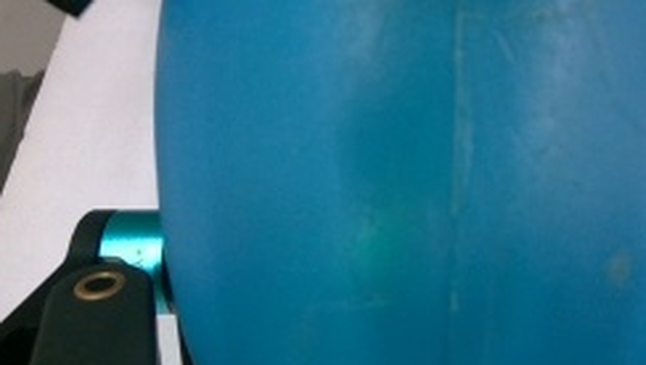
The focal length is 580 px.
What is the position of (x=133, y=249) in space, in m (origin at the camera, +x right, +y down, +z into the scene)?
(-0.024, 0.008, 0.074)

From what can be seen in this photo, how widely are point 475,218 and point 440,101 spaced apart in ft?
0.034

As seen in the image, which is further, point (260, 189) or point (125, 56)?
point (125, 56)

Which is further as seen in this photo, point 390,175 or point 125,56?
point 125,56

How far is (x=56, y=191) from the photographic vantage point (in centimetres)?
27.6

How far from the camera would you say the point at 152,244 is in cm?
7.5

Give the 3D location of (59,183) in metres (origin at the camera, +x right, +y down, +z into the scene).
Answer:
(-0.126, 0.000, 0.278)

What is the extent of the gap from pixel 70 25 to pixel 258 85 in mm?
314

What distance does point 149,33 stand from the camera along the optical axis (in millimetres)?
316

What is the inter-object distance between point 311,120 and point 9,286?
25.3 centimetres

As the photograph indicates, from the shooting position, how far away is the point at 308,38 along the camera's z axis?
48 mm

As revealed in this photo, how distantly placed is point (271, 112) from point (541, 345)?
3.2 centimetres

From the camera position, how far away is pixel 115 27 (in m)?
0.319

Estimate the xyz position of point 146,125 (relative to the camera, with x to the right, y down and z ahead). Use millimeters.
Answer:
(-89, -29, 291)

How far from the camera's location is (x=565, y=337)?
5.2 centimetres

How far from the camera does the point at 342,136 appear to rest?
0.158 feet

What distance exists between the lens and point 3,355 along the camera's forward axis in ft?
0.212

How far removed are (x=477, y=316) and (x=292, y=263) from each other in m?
0.017

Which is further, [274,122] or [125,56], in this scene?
[125,56]

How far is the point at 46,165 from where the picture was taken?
28.2 centimetres
